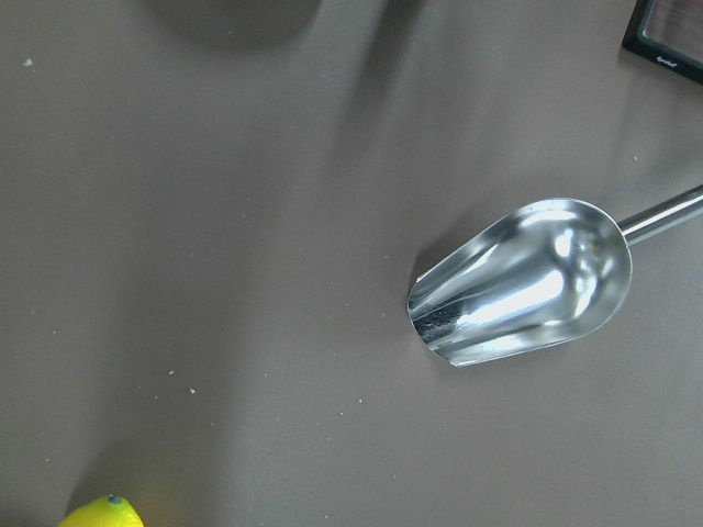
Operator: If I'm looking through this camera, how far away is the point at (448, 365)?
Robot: Somewhere near 371 millimetres.
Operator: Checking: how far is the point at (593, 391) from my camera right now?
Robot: Depth: 384 millimetres.
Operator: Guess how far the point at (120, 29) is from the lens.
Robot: Roughly 343 millimetres.
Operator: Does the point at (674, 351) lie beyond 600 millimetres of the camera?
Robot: No
